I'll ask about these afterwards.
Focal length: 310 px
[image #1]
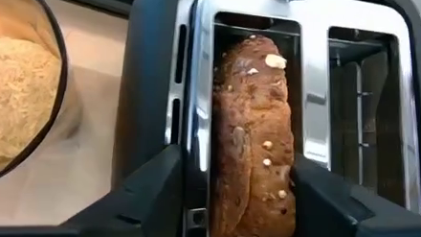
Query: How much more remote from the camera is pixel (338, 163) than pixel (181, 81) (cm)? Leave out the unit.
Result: 4.3
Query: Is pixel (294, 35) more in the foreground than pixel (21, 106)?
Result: yes
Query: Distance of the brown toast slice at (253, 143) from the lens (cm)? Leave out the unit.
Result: 9.2
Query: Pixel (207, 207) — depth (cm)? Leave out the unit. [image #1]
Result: 10.0
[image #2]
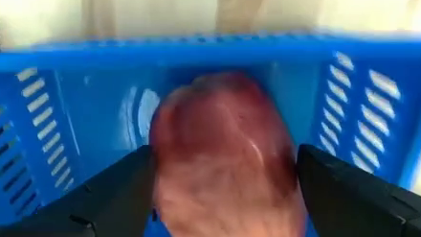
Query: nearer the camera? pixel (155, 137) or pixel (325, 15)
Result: pixel (155, 137)
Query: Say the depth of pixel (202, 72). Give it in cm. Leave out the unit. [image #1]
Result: 10.5
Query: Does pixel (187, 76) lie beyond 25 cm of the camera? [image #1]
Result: no
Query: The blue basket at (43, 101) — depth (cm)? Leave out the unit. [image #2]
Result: 15.2
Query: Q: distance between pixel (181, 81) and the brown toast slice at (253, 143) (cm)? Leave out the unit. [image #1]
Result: 3.2
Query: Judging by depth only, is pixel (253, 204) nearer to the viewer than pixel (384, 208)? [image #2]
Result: no
